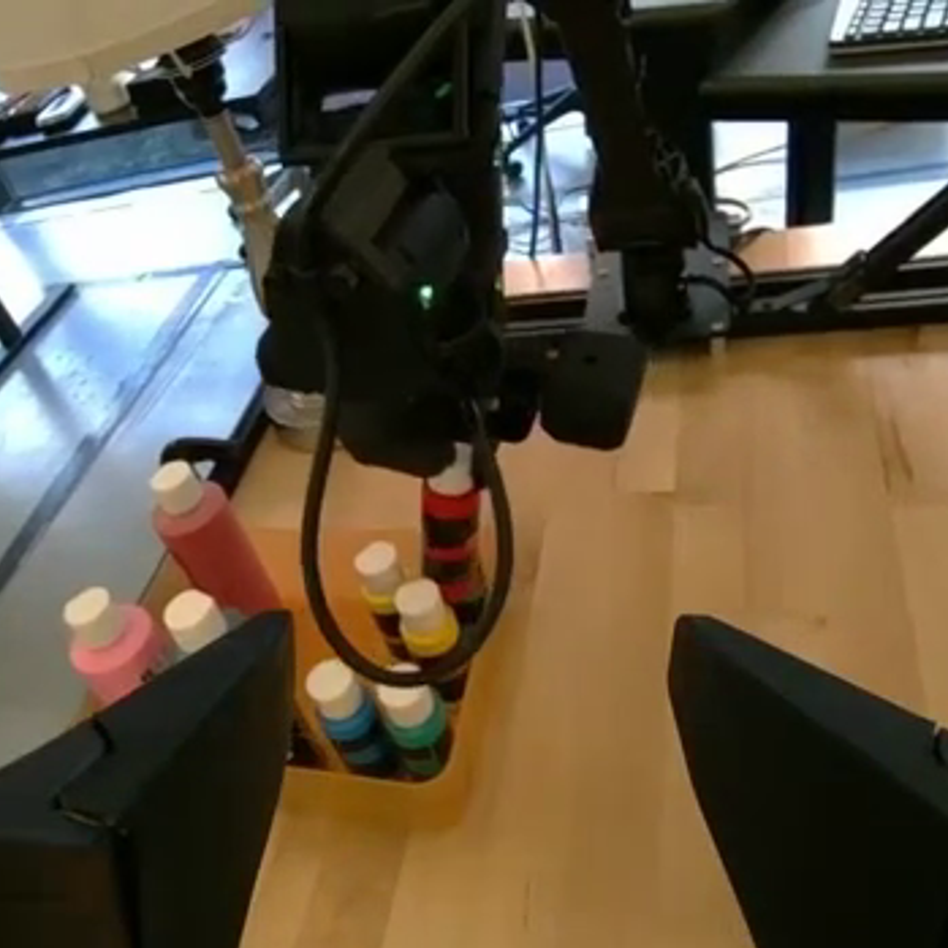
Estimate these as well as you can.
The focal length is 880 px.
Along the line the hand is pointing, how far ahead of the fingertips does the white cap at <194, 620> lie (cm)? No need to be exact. 31cm
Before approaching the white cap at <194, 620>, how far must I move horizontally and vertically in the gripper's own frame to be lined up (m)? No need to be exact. 0.12m to the left, 0.16m down
